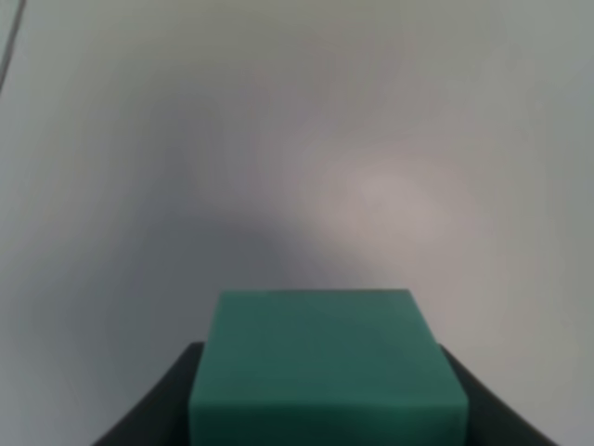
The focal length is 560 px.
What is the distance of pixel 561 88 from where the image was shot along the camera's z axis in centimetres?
21.2

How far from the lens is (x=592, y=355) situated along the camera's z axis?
0.22m

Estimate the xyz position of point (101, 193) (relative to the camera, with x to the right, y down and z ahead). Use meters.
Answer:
(-0.076, -0.010, 0.221)

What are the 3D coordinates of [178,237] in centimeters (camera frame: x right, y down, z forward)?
(-4.6, 0.7, 22.2)

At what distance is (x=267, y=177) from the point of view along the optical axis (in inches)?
8.66

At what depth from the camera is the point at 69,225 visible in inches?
8.75

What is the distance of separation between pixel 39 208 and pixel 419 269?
0.15m

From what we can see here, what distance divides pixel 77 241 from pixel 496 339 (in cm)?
16.9

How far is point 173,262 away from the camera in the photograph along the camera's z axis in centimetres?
22.5

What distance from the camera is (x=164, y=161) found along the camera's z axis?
0.22 metres

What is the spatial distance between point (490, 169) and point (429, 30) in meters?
0.06

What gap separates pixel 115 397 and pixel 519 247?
0.563ft

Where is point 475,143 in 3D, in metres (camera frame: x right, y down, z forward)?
(0.068, -0.029, 0.216)

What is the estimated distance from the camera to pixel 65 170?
0.719ft

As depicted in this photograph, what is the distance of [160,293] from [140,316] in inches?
0.48

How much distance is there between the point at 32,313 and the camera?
0.23 metres

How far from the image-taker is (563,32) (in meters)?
0.21

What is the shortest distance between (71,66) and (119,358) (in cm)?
11.5
